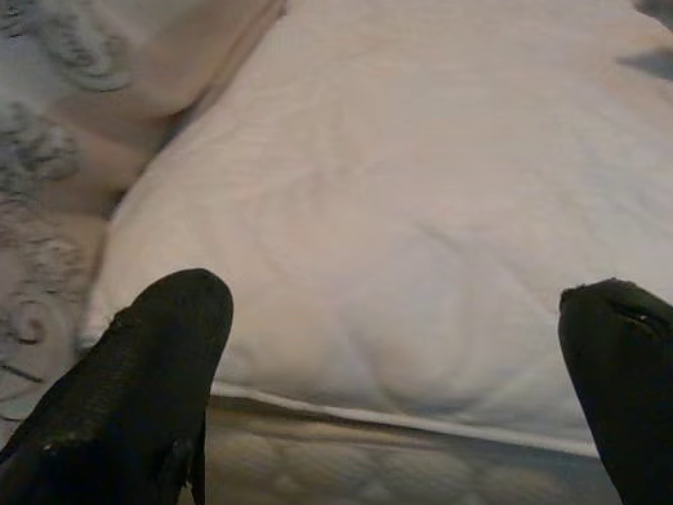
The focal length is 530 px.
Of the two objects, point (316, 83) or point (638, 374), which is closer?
point (638, 374)

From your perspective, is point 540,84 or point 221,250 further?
point 540,84

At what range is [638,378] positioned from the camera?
7.4 cm

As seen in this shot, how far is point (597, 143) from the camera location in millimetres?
452

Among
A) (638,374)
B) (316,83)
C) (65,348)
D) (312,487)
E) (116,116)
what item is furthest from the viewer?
(316,83)

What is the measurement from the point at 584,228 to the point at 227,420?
11.36 inches

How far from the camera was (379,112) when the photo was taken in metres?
0.52

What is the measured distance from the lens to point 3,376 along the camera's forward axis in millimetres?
305

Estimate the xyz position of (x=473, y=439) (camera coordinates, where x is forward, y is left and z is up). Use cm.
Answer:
(34.1, -9.0, -12.3)

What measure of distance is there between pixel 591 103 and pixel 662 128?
0.228 ft

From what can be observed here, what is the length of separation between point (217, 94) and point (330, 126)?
15.9cm

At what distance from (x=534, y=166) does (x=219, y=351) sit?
39.2 centimetres

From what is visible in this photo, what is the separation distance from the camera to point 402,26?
699 mm

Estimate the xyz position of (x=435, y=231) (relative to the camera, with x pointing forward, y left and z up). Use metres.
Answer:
(0.383, -0.072, 0.015)

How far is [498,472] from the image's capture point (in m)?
0.36

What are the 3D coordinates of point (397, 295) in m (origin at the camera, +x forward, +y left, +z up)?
(0.351, -0.041, -0.029)

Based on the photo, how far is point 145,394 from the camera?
6.6 cm

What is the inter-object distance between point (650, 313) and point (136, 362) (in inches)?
2.92

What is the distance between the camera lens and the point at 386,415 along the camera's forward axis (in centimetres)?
34.1

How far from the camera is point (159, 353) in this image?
7.1cm

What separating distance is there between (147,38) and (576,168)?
0.42 metres

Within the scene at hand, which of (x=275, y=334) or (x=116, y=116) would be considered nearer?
(x=275, y=334)

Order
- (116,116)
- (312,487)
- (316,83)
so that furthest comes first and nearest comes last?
1. (316,83)
2. (116,116)
3. (312,487)
